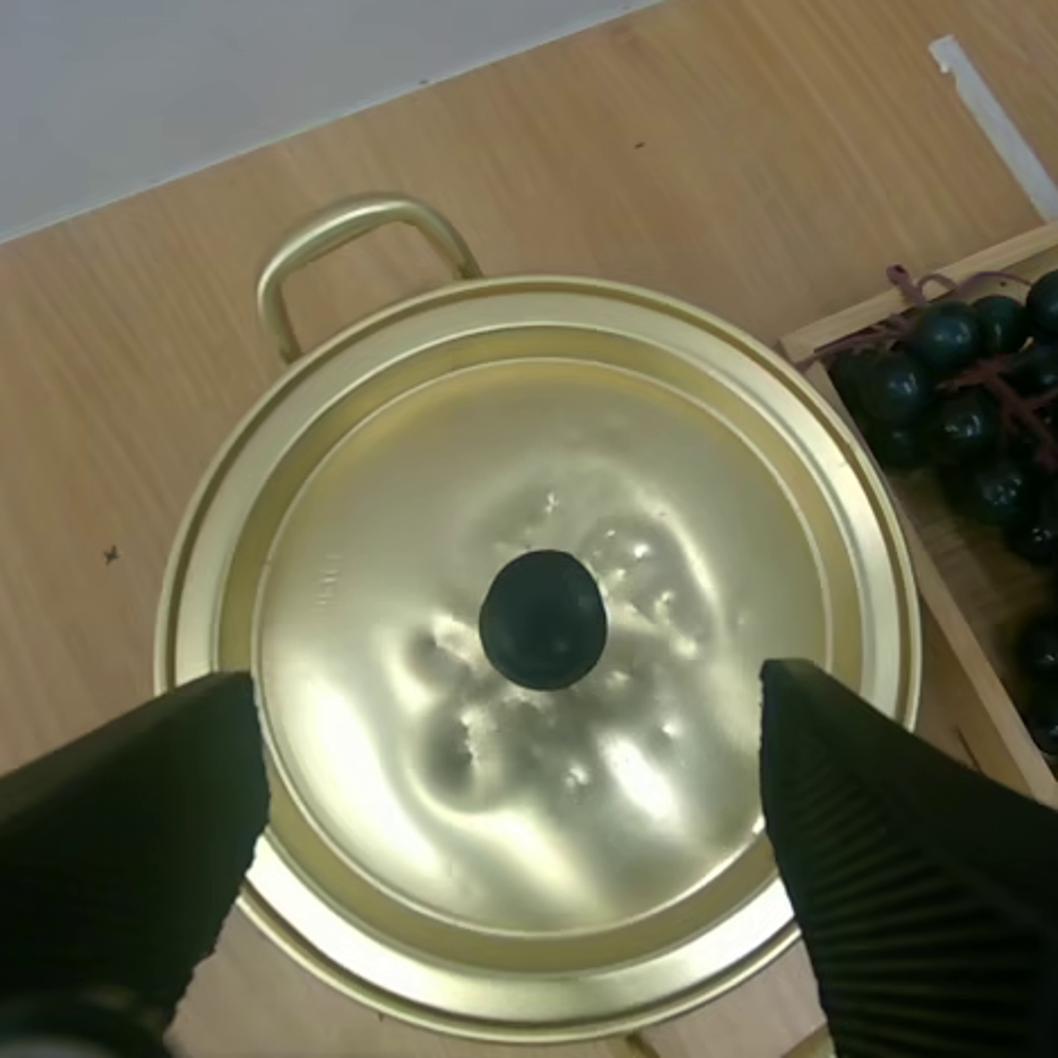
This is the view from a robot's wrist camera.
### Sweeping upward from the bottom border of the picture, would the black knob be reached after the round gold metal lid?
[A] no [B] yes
B

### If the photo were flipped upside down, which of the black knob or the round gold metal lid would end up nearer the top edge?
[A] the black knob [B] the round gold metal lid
B

